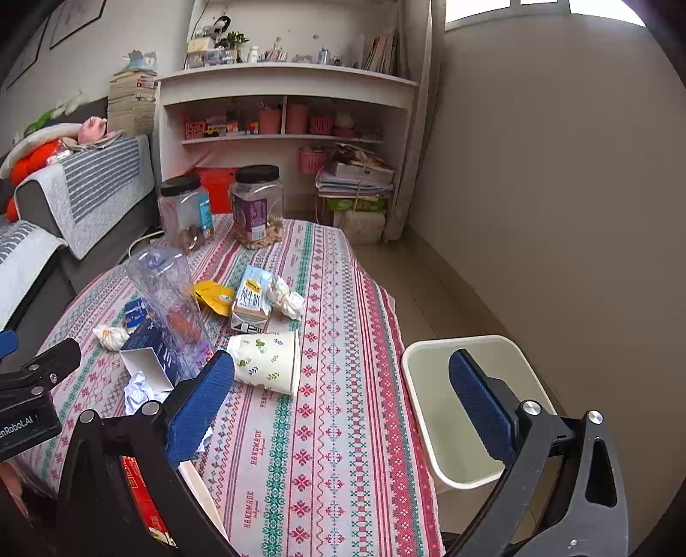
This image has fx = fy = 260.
> When you look at this picture and think about how far things are from the camera, which would you say is nearer, the spot at (384, 387) or the bench at (335, 450)?
The bench at (335, 450).
> Range to the spot at (454, 189)? I need it in cm.
87.7 centimetres.
> Next, the distance between the bench at (335, 450) and the spot at (384, 387). I need it in cm.
10.1 centimetres.
> what depth is the spot at (358, 403) at
I need it in cm.
28.0 centimetres.
> What's the distance to the spot at (356, 394) from the camera position? I need it in cm.
29.0 centimetres.
> Depth of the spot at (169, 384) from the viewer? I need it in cm.
21.4 centimetres.
